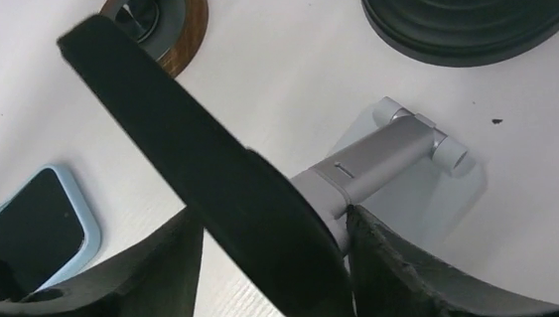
- What's the distance from my viewpoint to the surface at x=311, y=154?
A: 43.1 cm
B: 23.0 cm
- B: 23.0 cm
- For this image, determine the depth of the silver stand at pixel x=387, y=159.
A: 10.4 cm
B: 4.0 cm
C: 6.5 cm
D: 16.6 cm
- D: 16.6 cm
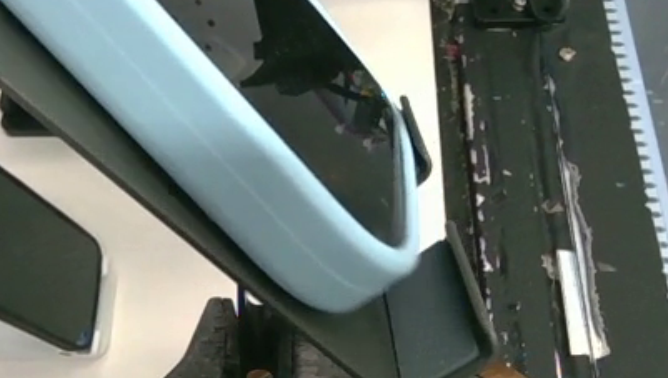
- What's the distance from my viewpoint to the cradle plate at pixel x=422, y=330?
A: 28.9 cm
B: 48.1 cm
C: 10.4 cm
D: 17.3 cm
- C: 10.4 cm
- For this image, determine the depth of the surface at x=272, y=154.
A: 5.3 cm
B: 3.8 cm
C: 7.4 cm
- C: 7.4 cm
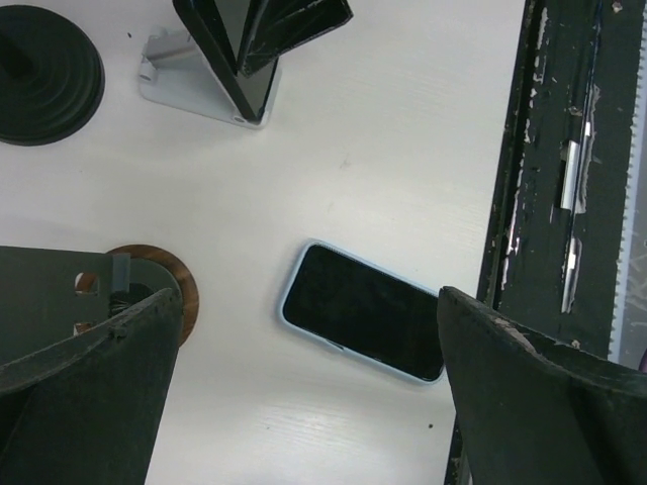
- What's the distance from my viewpoint to the empty stand at pixel x=11, y=303?
A: 34.8 cm
B: 22.1 cm
- B: 22.1 cm
- For this image, determine the depth of the surface at x=160, y=96.
A: 22.1 cm
B: 13.6 cm
C: 58.6 cm
D: 36.0 cm
- D: 36.0 cm
